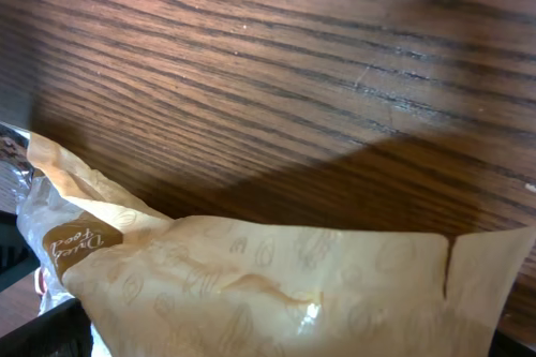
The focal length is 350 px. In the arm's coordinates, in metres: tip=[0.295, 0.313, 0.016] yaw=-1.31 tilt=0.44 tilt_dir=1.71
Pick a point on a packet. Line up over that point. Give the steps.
Packet: at (231, 301)
Going straight down, the gripper lands at: (268, 318)
Gap right in the picture ≈ -0.007 m
Gap up in the picture ≈ 0.009 m
Picture right, in the arm's axes = (cos(yaw), sin(yaw)) = (cos(-1.31), sin(-1.31)) = (0.258, -0.966)
Picture up, in the arm's axes = (-sin(yaw), cos(yaw)) = (0.966, 0.258)
Move = gap right · picture right + gap up · picture up = -0.007 · (0.258, -0.966) + 0.009 · (0.966, 0.258) = (0.007, 0.009) m
New position = tip + move = (0.295, 0.313) + (0.007, 0.009) = (0.302, 0.322) m
Distance to move = √(0.007² + 0.009²) = 0.011 m
Lined up before moving (within 0.02 m)? 0.011 < 0.02, so yes
